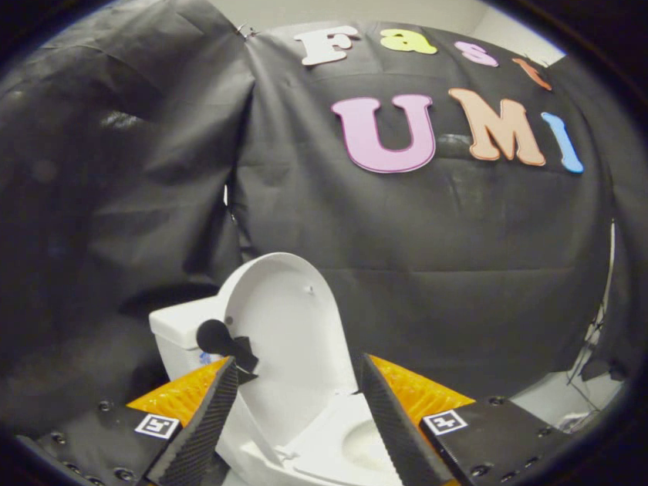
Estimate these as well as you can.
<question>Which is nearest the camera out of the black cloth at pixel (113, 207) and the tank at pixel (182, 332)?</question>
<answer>the tank</answer>
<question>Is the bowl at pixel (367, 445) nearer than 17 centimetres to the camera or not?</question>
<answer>no</answer>
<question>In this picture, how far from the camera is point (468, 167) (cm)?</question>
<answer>60.8 centimetres</answer>
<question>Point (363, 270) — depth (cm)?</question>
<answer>68.6 centimetres</answer>
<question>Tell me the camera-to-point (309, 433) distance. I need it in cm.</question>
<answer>34.6 centimetres</answer>
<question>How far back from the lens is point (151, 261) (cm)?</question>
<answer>40.7 centimetres</answer>
